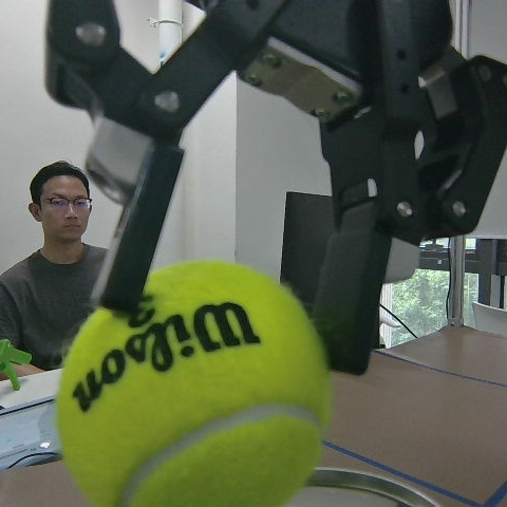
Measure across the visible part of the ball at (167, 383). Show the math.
Real size ≈ 5.9 cm
Endpoints: (60, 383), (329, 383)
Size in pixels = 329 - 60 = 269 px
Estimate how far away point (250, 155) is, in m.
2.438
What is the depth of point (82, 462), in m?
0.097
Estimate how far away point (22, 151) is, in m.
2.153
